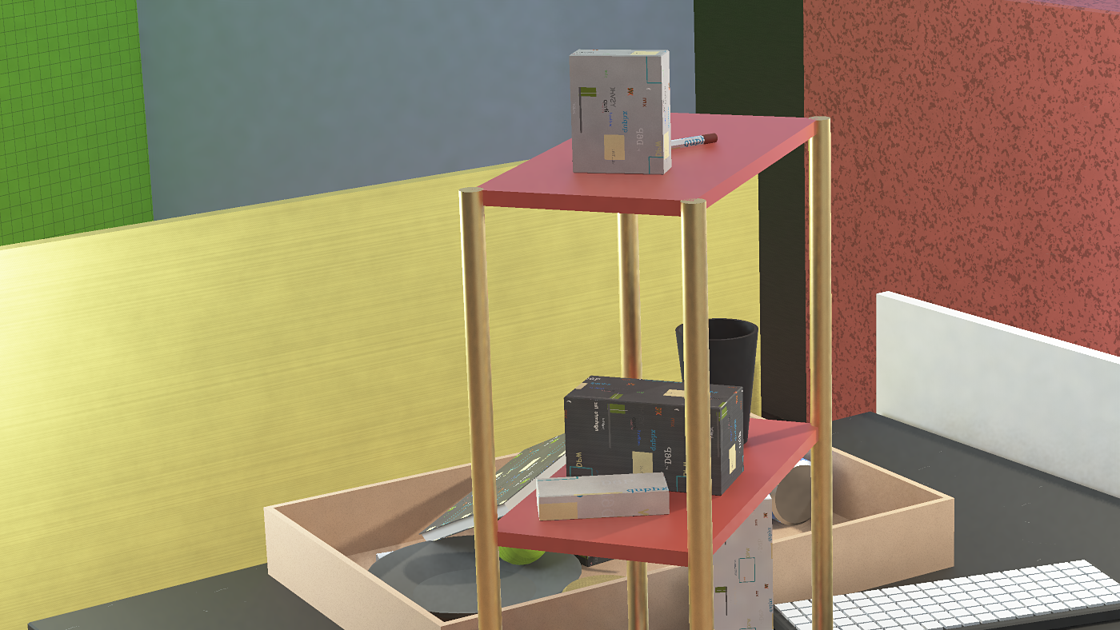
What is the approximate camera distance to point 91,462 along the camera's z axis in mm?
2735

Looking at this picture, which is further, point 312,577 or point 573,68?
point 312,577

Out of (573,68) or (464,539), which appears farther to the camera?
(464,539)

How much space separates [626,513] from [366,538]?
0.783 meters

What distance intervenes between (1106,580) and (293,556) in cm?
82.5

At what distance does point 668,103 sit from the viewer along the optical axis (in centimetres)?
183.4

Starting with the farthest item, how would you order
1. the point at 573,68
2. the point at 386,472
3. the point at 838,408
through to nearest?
the point at 838,408 > the point at 386,472 > the point at 573,68

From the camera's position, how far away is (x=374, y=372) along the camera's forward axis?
9.577 ft

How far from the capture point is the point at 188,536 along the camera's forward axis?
9.261 ft

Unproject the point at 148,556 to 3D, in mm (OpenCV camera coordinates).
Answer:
(-474, 278, 2798)

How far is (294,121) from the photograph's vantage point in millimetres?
6323

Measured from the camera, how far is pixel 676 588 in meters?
2.354

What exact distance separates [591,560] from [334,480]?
47.5 cm

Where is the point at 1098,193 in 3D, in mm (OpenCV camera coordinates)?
(802, -182, 3628)

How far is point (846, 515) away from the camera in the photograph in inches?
105.29

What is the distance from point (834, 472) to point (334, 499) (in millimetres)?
550

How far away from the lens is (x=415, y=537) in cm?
265.3

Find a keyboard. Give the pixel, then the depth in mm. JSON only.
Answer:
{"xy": [975, 602], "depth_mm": 2390}
